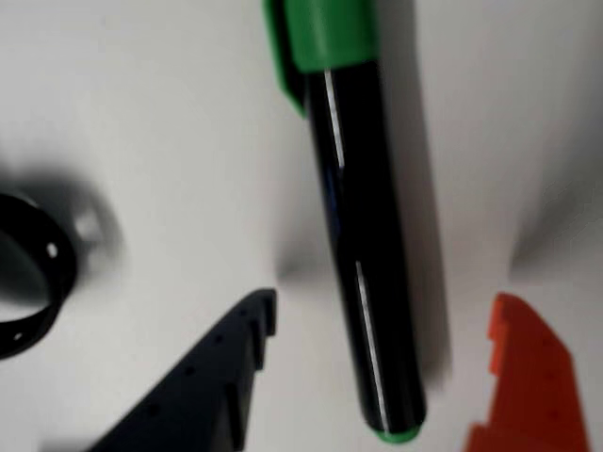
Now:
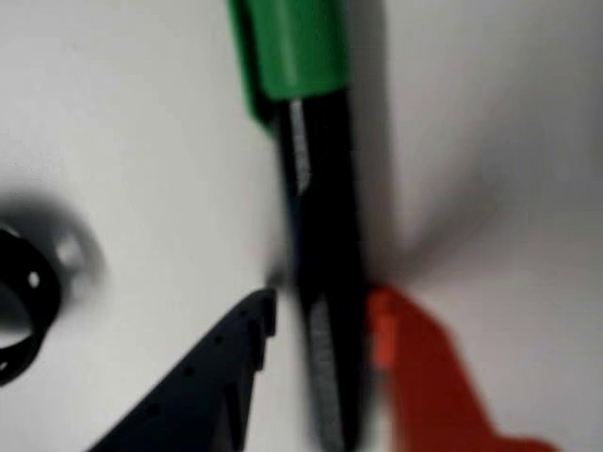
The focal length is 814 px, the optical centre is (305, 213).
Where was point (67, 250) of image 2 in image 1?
[85, 222]
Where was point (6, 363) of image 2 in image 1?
[20, 334]
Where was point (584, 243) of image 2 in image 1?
out of view
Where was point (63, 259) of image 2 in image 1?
[81, 231]
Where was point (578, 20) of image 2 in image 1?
out of view
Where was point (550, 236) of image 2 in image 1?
out of view
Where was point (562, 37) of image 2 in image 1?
out of view
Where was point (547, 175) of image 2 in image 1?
out of view
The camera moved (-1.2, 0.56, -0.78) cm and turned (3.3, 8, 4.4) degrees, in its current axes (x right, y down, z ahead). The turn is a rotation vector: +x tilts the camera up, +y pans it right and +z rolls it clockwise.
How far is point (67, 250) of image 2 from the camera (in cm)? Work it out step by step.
Same point in image 1: (85, 222)
Lens distortion: small
Without the rotation = (85, 222) rotated by (-3.3, -8, -4.4) degrees = (-40, 293)
Disparity in x = -40 - 67 = -107 px
Pixels from centre = -40 - 305 = -345 px
Depth = (focal length * move right - pixels from centre * move ahead) / disparity = (814 * (-1.2) - (-345) * (-0.78)) / (-107) = (-976.8 - 269.1) / (-107) = -1245.9 / (-107) = 11.6 cm
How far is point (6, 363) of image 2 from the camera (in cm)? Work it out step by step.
Same point in image 1: (20, 334)
Lens distortion: small
Without the rotation = (20, 334) rotated by (-3.3, -8, -4.4) degrees = (-106, 419)
Disparity in x = -106 - 6 = -112 px
Pixels from centre = -106 - 305 = -411 px
Depth = (focal length * move right - pixels from centre * move ahead) / disparity = (814 * (-1.2) - (-411) * (-0.78)) / (-112) = (-976.8 - 320.58) / (-112) = -1297.38 / (-112) = 11.6 cm
